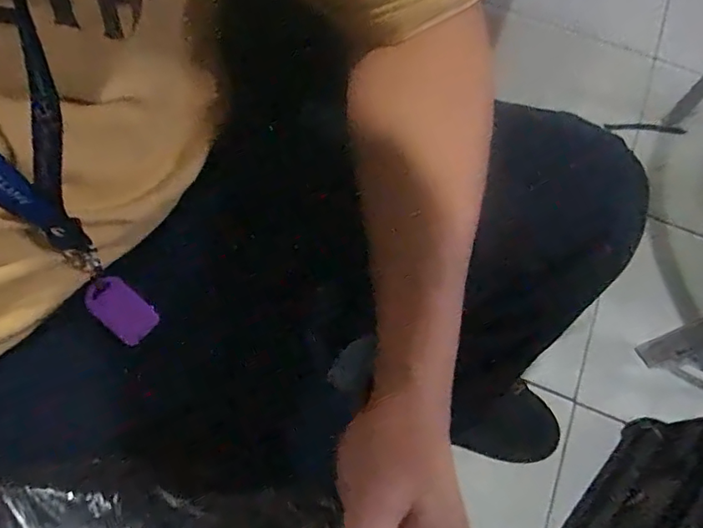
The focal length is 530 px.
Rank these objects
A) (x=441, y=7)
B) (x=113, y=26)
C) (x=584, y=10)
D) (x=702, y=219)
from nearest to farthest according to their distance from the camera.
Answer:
1. (x=113, y=26)
2. (x=441, y=7)
3. (x=702, y=219)
4. (x=584, y=10)

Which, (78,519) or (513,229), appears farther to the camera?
(513,229)

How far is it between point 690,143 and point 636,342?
51.6cm

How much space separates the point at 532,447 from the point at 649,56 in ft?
2.90

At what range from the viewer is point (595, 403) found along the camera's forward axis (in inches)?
34.88

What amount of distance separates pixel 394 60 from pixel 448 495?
0.25 meters

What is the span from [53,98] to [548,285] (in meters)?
0.46

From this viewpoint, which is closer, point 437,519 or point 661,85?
point 437,519

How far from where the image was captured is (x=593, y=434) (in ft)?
2.85

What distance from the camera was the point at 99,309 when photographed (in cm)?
35.4

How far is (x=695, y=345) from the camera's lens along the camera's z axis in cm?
93.0

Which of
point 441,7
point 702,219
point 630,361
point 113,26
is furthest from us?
point 702,219

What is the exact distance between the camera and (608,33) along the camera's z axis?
1.21 m

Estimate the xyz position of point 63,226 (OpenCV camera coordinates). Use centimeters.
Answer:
(-15.3, -2.0, 28.4)

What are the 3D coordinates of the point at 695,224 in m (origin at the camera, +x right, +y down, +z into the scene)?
(0.723, -0.083, 1.125)

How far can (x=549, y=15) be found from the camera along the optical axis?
4.220 ft

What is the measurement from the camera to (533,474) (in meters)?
0.85

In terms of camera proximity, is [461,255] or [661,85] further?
[661,85]

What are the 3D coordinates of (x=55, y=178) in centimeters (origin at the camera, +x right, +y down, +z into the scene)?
(-14.2, -4.1, 25.7)

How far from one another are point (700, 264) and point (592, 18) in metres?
0.61

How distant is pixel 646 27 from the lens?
3.892 feet

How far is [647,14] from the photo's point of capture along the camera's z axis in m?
1.19

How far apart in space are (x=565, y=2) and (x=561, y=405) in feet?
3.10
